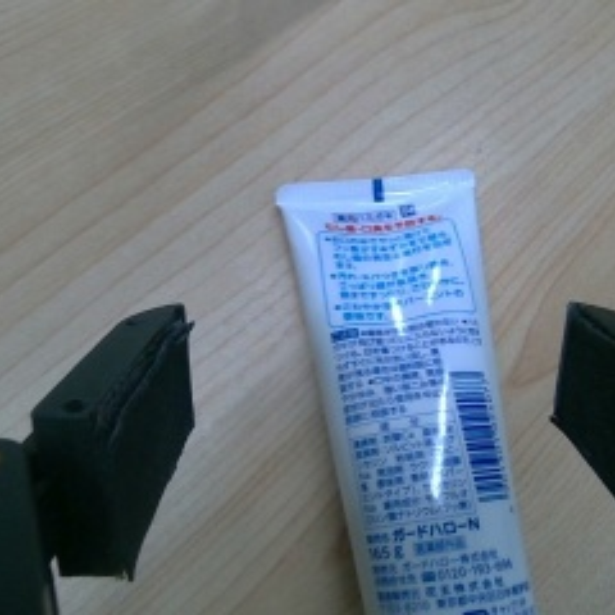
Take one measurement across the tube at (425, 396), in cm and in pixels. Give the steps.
True size ≈ 4.5 cm
Edge pixels: (325, 411), (498, 386)
Size in pixels = √((498 - 325)² + (411 - 386)²) = 175 px
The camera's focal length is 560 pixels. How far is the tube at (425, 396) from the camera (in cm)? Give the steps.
Depth = focal length · true size / size in pixels = 560 · 4.5 / 175 = 14.4 cm
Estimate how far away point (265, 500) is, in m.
0.156
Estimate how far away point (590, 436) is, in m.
0.092
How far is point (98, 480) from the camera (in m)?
0.066
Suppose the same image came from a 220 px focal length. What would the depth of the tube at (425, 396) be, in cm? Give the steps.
Depth = focal length · true size / size in pixels = 220 · 4.5 / 175 = 5.7 cm
